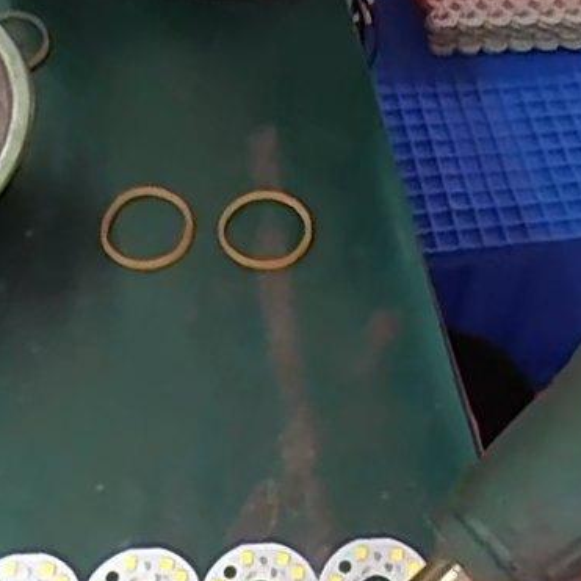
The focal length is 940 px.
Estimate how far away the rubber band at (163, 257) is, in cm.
31.4
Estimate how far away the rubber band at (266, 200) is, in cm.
31.6
